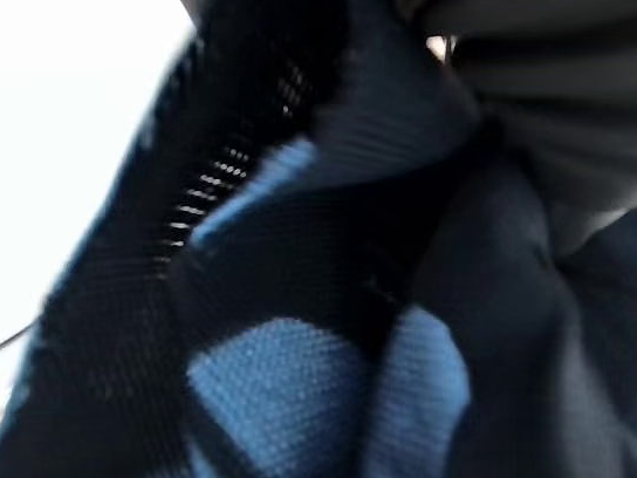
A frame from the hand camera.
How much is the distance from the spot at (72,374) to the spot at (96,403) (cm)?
1.1 centimeters
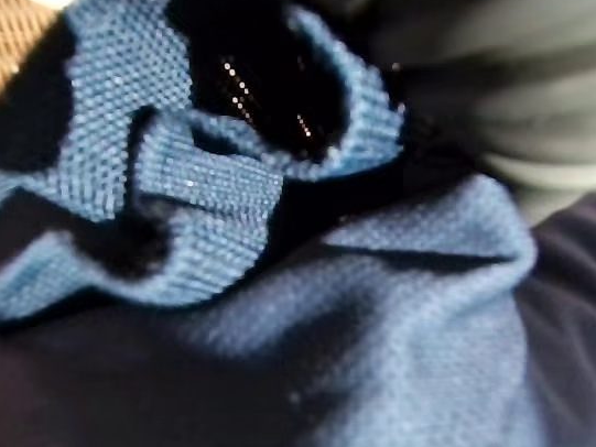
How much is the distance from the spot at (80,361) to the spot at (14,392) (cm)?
1.3 centimeters
